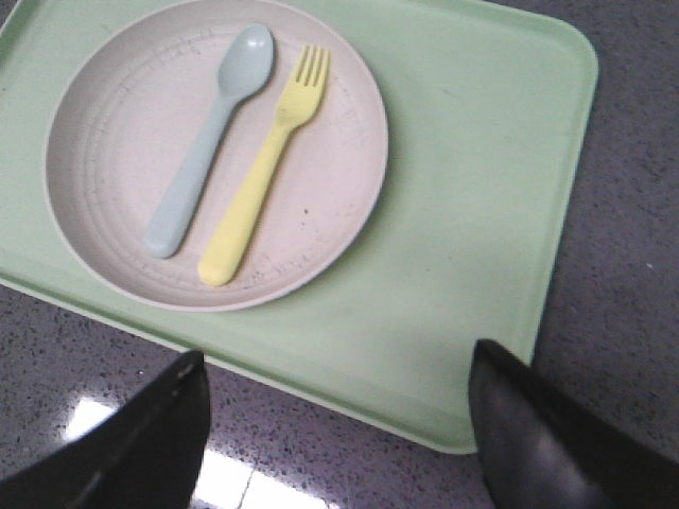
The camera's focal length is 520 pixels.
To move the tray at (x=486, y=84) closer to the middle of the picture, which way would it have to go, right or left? left
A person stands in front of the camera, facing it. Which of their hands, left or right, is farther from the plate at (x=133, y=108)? left
